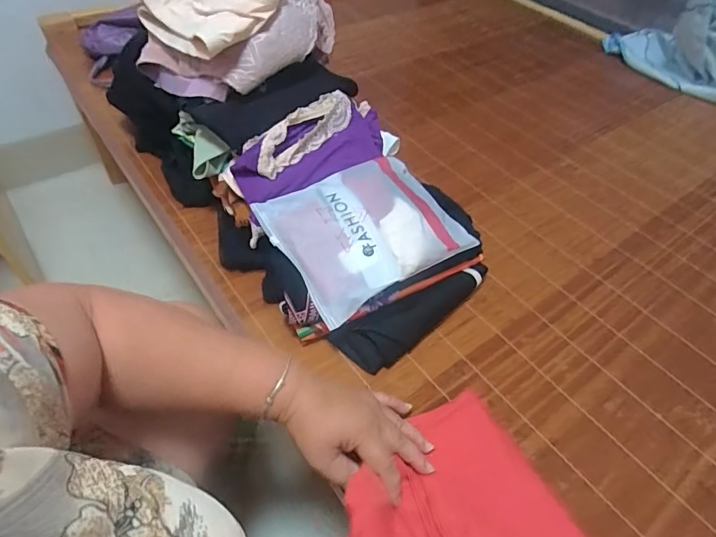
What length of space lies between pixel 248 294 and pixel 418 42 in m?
0.953

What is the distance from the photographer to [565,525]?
0.410 meters

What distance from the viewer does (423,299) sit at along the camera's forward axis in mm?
571

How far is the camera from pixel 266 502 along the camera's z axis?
0.774 meters

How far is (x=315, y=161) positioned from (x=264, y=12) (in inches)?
7.51

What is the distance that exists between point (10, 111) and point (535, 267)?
58.97 inches

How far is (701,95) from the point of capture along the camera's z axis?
3.506 ft

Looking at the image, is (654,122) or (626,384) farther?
(654,122)

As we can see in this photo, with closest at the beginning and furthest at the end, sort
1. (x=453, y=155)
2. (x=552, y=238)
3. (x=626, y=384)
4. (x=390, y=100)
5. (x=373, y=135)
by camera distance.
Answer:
1. (x=626, y=384)
2. (x=373, y=135)
3. (x=552, y=238)
4. (x=453, y=155)
5. (x=390, y=100)

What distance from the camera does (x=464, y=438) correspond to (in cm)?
45.4

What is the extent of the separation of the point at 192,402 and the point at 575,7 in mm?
1852

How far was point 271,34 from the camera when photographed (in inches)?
22.78

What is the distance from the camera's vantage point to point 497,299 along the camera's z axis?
61.1cm

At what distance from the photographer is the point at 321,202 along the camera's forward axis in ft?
1.821

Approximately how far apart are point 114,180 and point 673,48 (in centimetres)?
162.7

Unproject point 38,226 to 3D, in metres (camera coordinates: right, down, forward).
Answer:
(-1.019, -0.134, 1.446)

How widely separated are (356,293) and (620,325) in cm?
36.5

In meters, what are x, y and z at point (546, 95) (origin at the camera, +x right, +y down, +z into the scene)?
(0.436, -0.399, 1.050)

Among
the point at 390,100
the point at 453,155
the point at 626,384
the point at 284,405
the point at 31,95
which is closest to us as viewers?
the point at 284,405

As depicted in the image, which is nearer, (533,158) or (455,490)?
(455,490)

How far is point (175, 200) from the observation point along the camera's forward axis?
69.2cm

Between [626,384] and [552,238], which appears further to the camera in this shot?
[552,238]

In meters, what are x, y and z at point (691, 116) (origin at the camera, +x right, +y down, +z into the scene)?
(0.758, -0.346, 1.032)
